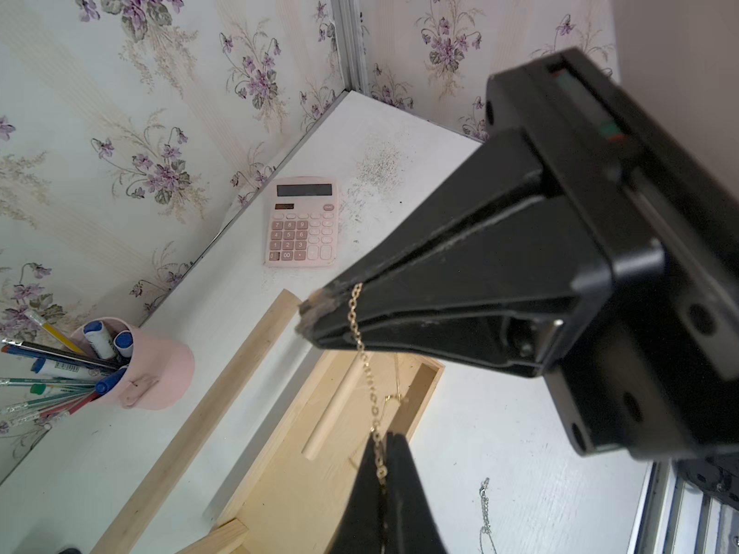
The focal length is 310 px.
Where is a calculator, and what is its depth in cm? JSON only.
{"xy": [303, 222], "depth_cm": 52.3}
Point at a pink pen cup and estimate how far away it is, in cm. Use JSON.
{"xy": [155, 382], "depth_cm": 38.3}
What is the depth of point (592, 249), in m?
0.067
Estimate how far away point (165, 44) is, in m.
0.392
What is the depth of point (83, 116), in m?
0.341
